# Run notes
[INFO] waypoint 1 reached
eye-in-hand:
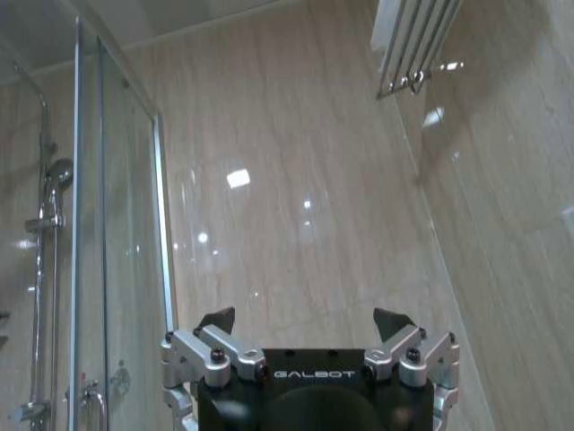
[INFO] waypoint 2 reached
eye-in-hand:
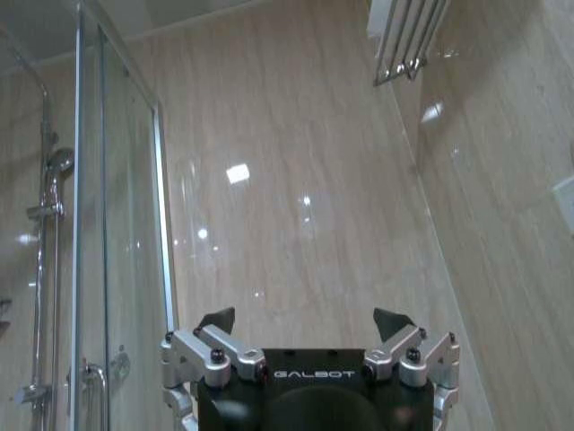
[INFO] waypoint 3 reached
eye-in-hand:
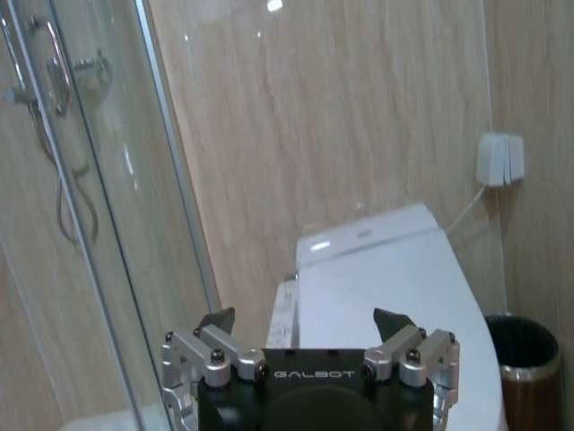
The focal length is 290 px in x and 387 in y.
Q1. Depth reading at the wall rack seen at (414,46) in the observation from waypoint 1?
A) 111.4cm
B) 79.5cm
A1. B) 79.5cm

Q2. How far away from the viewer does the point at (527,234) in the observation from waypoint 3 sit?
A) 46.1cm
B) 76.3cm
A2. B) 76.3cm

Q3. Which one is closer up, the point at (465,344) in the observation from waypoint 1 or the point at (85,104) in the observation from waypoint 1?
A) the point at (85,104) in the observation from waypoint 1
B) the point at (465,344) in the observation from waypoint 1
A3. A) the point at (85,104) in the observation from waypoint 1

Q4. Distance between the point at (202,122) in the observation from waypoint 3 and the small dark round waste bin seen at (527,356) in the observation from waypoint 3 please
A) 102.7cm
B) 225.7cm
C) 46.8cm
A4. A) 102.7cm

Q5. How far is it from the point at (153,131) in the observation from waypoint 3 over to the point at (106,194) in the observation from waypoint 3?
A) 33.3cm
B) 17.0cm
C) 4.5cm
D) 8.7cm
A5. A) 33.3cm

